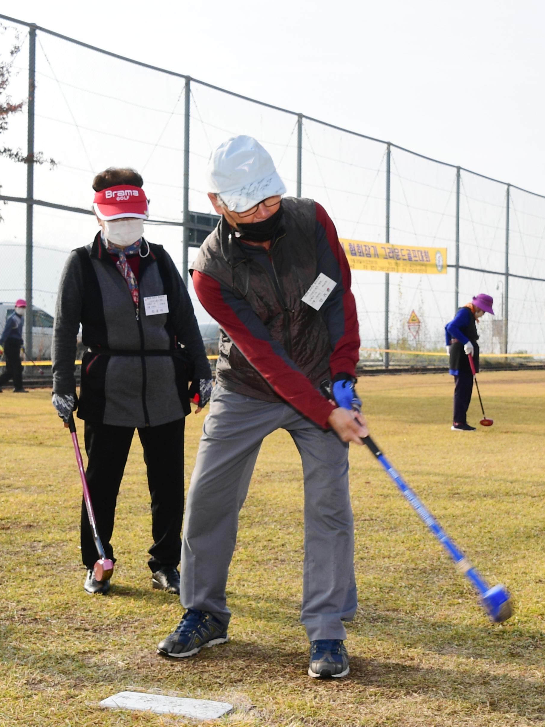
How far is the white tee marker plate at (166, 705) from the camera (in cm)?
288.7
